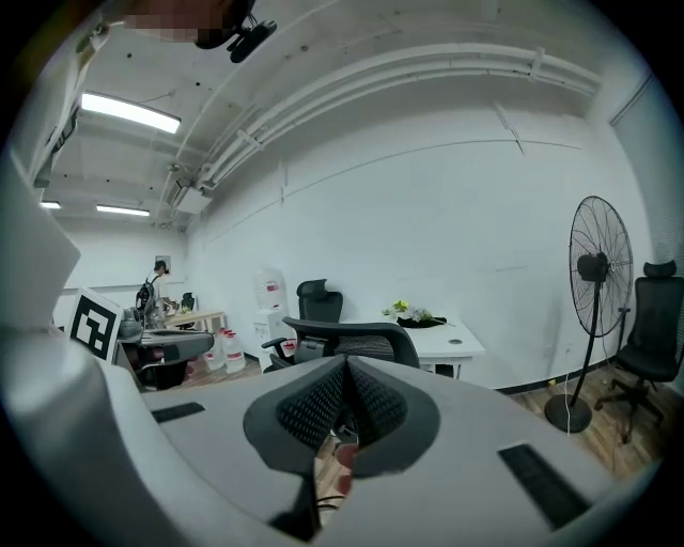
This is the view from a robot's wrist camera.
From the camera's point of view, is point [452, 346] or point [475, 256] farther away?

point [475, 256]

Along the viewing direction, how far away is point [198, 245]?

about 4.67 m

How far from the camera would you say point [468, 366] is?

about 1.41 m

For this image, determine the depth of point [409, 245].

about 1.71 m

Tell me the distance between the camera and point [345, 292].

about 2.05 m

